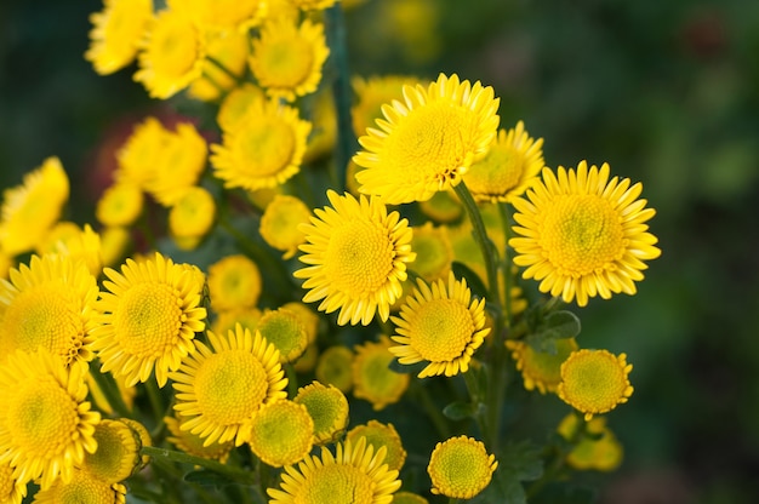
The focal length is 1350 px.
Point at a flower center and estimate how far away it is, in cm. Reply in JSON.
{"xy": [582, 235], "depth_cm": 28.1}
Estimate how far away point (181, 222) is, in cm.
35.0
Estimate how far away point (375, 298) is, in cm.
28.5
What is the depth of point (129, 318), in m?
0.283
